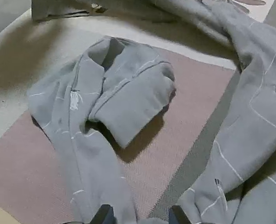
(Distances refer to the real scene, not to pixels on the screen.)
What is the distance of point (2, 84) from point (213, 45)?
0.256 m

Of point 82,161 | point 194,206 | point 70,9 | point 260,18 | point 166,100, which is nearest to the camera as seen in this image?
point 194,206

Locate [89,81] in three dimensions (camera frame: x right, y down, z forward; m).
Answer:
(-0.044, -0.028, 0.265)

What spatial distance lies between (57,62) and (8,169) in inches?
5.84

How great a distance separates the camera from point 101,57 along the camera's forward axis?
0.302 metres

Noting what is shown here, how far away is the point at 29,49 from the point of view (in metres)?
0.370

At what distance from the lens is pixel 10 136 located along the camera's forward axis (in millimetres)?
273

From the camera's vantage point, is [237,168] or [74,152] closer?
[237,168]

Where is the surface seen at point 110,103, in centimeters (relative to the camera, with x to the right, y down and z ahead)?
(-2.3, -0.7, 24.0)

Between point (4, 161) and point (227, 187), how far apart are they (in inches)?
7.87

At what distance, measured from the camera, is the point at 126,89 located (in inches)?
9.82

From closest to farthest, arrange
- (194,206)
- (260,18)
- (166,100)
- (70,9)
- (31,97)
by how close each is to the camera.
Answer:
(194,206) < (166,100) < (31,97) < (260,18) < (70,9)

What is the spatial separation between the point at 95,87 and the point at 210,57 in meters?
0.133

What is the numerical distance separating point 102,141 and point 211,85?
0.128 m

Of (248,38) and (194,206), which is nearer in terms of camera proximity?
(194,206)

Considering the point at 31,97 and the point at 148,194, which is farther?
the point at 31,97

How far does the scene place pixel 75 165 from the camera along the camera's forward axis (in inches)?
8.44

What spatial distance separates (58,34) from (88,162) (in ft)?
0.772

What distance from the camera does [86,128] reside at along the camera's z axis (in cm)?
23.3

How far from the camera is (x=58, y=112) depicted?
0.261 m

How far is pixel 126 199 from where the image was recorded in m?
0.179

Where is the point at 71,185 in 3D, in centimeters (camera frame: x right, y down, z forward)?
(-5.0, 5.5, 20.9)

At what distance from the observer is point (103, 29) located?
0.376 m
